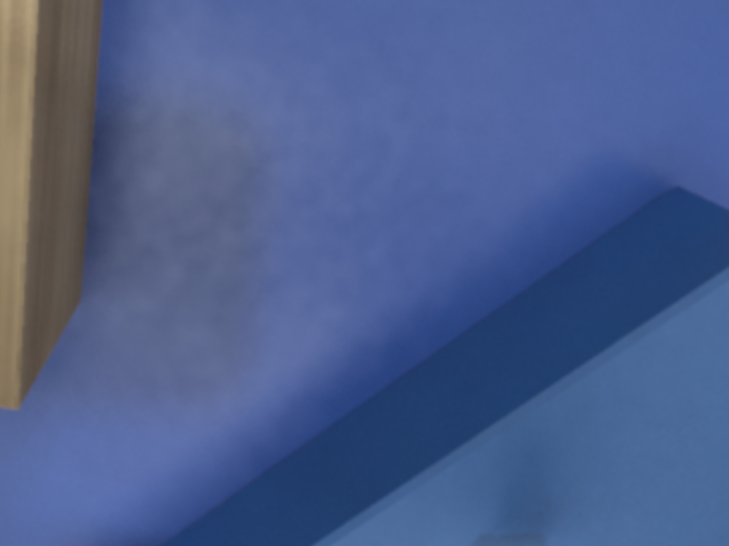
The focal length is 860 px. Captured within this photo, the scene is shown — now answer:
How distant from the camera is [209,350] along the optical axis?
13.8 centimetres

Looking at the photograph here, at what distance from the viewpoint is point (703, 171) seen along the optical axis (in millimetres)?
138

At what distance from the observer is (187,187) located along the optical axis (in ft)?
0.42

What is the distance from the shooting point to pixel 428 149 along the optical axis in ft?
0.43

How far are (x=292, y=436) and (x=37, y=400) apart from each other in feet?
0.14

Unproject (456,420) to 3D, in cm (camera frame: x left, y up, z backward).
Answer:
(-1.3, -2.1, -12.2)

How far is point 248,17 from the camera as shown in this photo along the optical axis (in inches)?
4.84

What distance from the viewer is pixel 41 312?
0.337 feet

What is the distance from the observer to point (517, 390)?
0.12m

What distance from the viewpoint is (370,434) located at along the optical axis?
133mm

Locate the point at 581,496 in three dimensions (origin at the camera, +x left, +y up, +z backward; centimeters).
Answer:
(-2.9, -3.1, -11.9)
